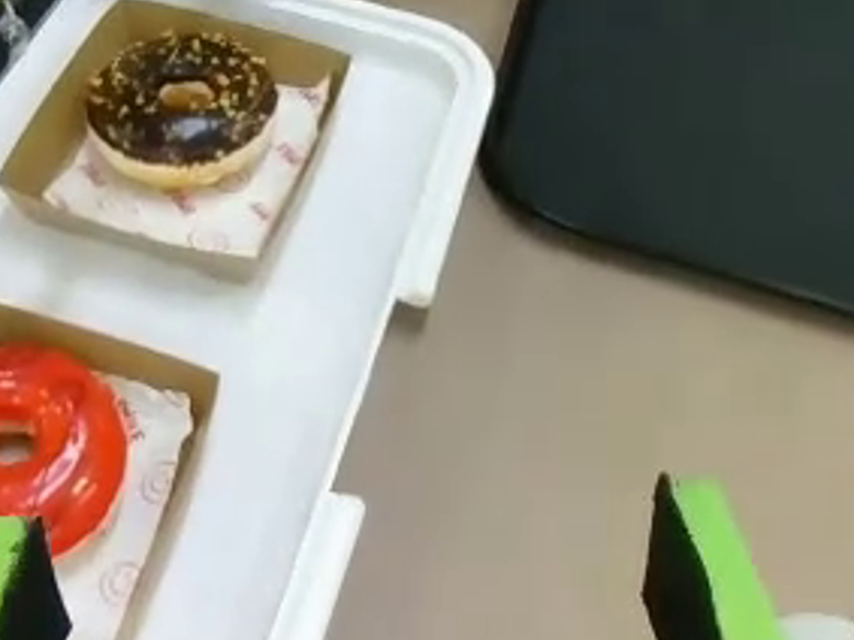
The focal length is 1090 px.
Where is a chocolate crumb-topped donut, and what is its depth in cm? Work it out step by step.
Position in the image: (185, 101)
Edges: (89, 111), (273, 111)
Size in the image = 273 - 89 = 184 px
Real size ≈ 8.9 cm
Distance from the camera = focal length · real size / size in the image = 1090 · 8.9 / 184 = 52.7 cm
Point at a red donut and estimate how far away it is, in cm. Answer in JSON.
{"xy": [37, 396], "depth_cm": 41.1}
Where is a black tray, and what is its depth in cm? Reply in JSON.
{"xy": [707, 110], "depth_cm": 58.8}
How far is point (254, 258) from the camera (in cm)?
47.5
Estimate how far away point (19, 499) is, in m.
0.387
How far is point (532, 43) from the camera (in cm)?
61.3
